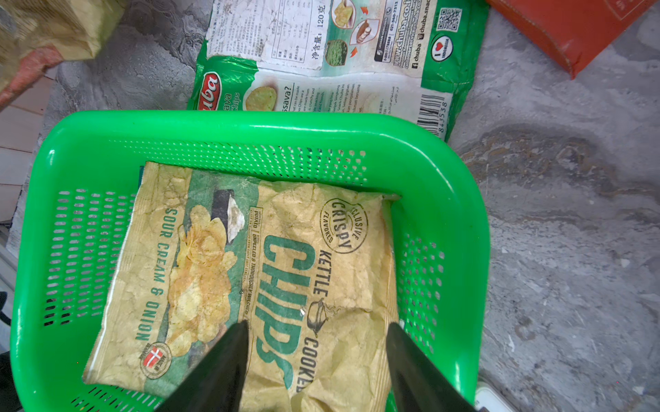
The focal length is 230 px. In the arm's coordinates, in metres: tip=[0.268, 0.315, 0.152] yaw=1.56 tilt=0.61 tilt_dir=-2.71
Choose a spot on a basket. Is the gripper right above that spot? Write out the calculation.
Basket: pixel (361, 152)
Spot straight below the gripper: (351, 281)
Error right in the image ≈ 0.012 m
Error up in the image ≈ 0.085 m
Image right, in the arm's axes = (cos(yaw), sin(yaw)) = (cos(1.56), sin(1.56)) = (0.011, 1.000)
Image up, in the arm's axes = (-sin(yaw), cos(yaw)) = (-1.000, 0.011)
Move = error right × image right + error up × image up = 0.012 × (0.011, 1.000) + 0.085 × (-1.000, 0.011) = (-0.085, 0.013) m
New position = tip + move = (0.268, 0.315) + (-0.085, 0.013) = (0.183, 0.328) m
Distance to move = √((-0.085)² + 0.013²) = 0.086 m
Lined up (within 0.02 m)? 0.086 ≥ 0.02, so no
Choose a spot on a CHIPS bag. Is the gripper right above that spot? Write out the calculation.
CHIPS bag: pixel (239, 248)
Spot straight below the gripper: (351, 281)
Error right in the image ≈ -0.106 m
Error up in the image ≈ 0.020 m
Image right, in the arm's axes = (cos(yaw), sin(yaw)) = (cos(1.56), sin(1.56)) = (0.011, 1.000)
Image up, in the arm's axes = (-sin(yaw), cos(yaw)) = (-1.000, 0.011)
Move = error right × image right + error up × image up = -0.106 × (0.011, 1.000) + 0.020 × (-1.000, 0.011) = (-0.021, -0.106) m
New position = tip + move = (0.268, 0.315) + (-0.021, -0.106) = (0.247, 0.209) m
Distance to move = √((-0.021)² + (-0.106)²) = 0.108 m
Lined up (within 0.02 m)? 0.108 ≥ 0.02, so no
